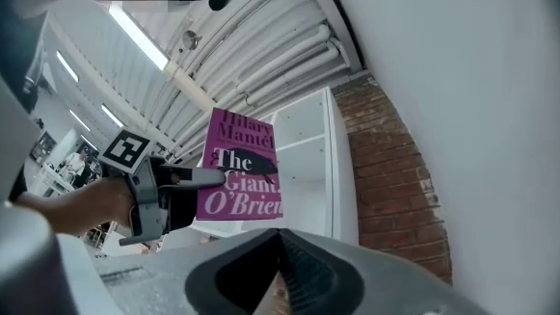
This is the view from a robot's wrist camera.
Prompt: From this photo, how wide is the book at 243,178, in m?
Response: I'd put it at 0.156 m.

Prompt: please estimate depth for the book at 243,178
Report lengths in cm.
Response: I'd say 27.0 cm.

